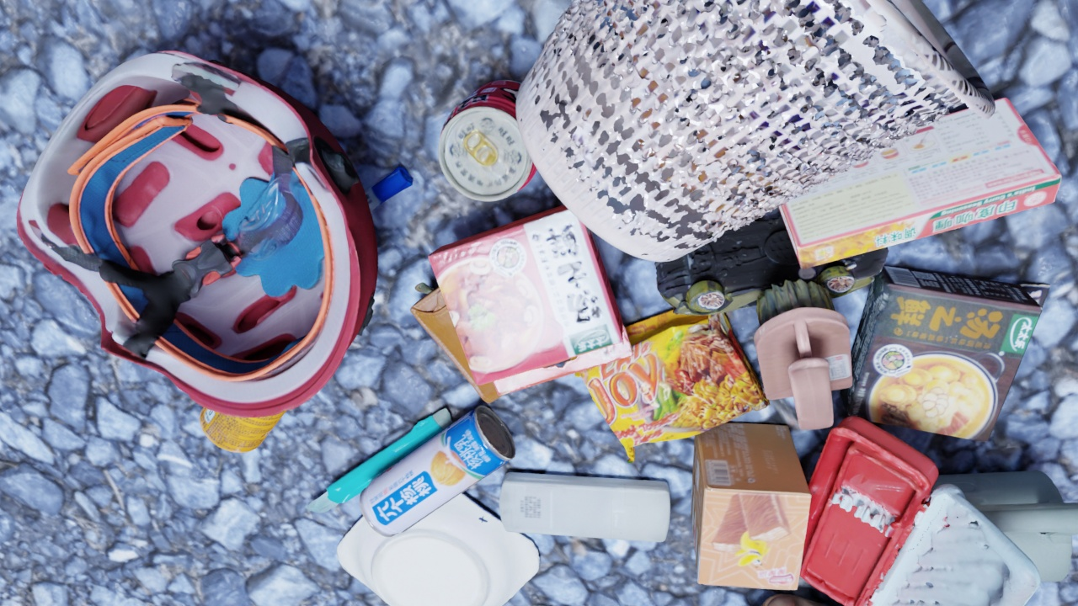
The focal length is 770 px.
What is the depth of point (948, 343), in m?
0.55
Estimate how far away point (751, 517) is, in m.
0.58
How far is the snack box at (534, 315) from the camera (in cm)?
56.1
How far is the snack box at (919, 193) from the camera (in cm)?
50.7
